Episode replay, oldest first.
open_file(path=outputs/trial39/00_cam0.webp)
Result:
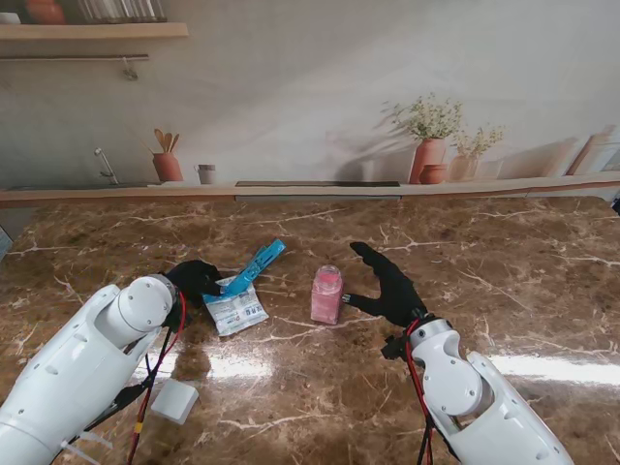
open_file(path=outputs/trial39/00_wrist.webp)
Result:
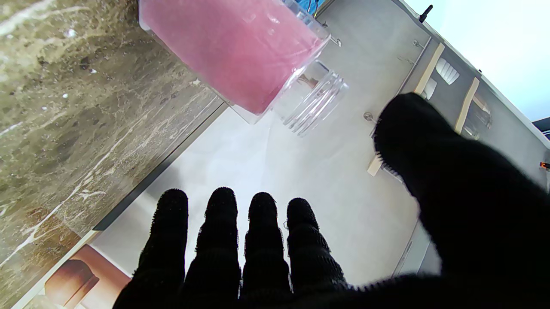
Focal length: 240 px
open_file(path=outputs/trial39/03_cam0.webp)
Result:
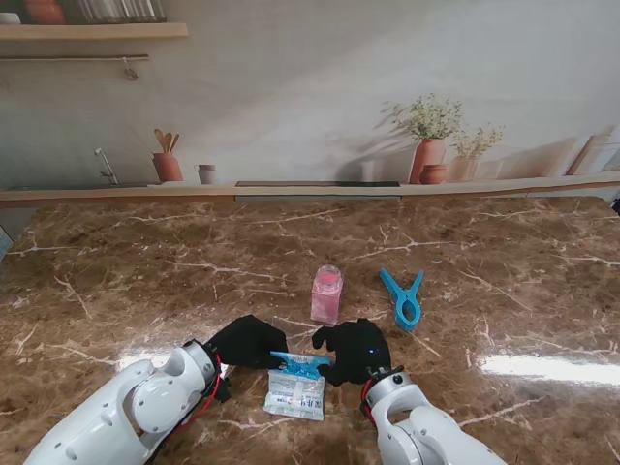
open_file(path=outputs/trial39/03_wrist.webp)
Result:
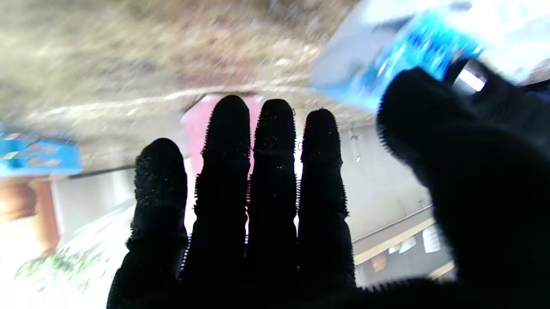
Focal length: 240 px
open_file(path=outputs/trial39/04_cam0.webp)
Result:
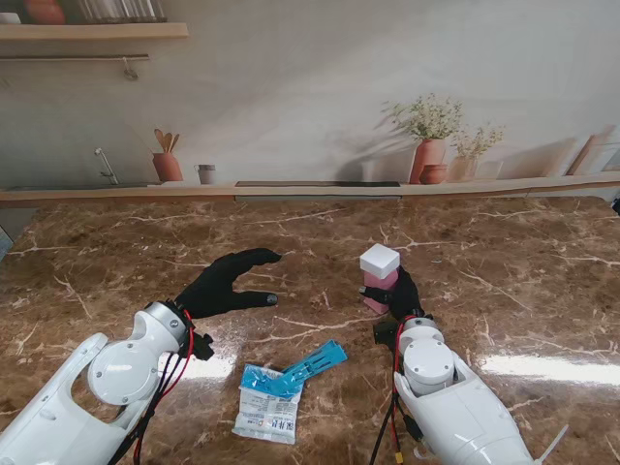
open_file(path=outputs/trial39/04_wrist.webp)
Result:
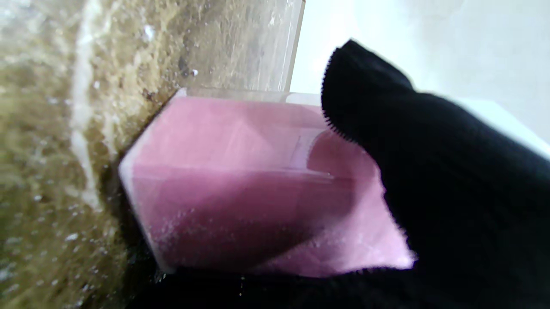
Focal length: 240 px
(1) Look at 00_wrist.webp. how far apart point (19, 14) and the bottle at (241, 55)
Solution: 3.9 inches
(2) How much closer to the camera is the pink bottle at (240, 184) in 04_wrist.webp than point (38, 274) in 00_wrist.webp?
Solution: 11.2 inches
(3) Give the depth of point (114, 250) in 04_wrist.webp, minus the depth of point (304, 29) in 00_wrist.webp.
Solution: -1.8 inches
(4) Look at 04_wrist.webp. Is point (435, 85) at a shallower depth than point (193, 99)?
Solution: No
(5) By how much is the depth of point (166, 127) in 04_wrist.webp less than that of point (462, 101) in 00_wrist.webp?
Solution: 29.6 inches
